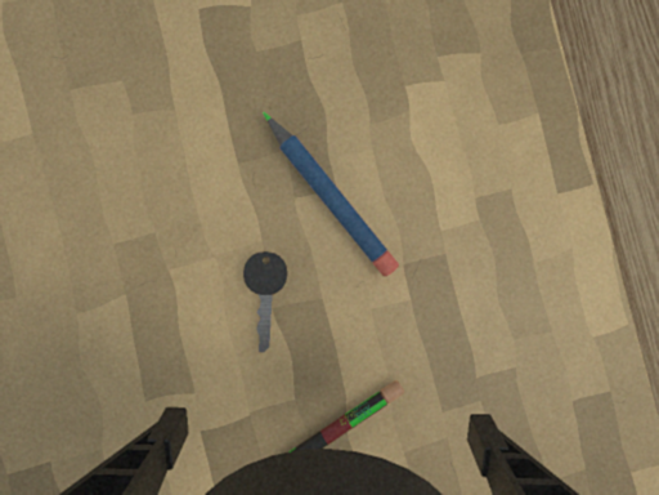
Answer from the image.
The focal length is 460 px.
does the point at <81, 436> exceed 100 millimeters in distance from the camera
Reply YES or NO.
YES

Tell me the distance between the camera and the marker at pixel <334, 199>. Answer in millimeters.
247 millimeters

Looking at this photo, what's the depth of the pen at pixel <353, 418> in millimeters?
246 millimeters

How far is the point at <255, 250> from me, looking through this camera in millimeters?
252 millimeters

the depth at the point at <295, 396> in millimeters?
251 millimeters

